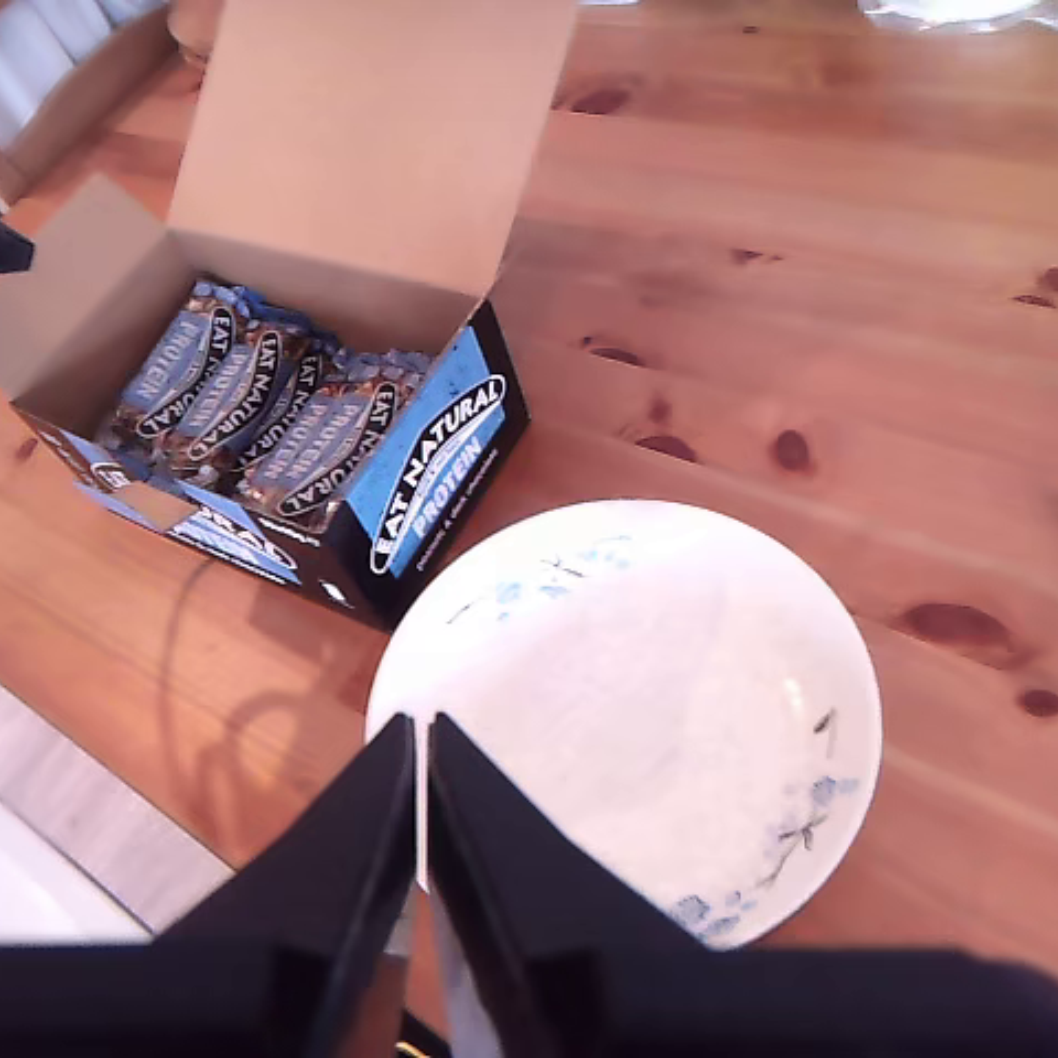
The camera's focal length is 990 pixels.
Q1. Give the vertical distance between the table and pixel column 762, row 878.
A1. 1.6cm

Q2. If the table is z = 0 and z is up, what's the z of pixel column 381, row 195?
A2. 10.9cm

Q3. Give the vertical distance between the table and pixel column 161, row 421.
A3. 4.3cm

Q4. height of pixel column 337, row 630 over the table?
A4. 0.0cm

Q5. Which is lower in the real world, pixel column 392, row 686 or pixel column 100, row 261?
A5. Pixel column 392, row 686

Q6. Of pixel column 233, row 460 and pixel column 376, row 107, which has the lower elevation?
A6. Pixel column 233, row 460

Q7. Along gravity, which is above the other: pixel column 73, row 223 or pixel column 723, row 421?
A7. Pixel column 73, row 223

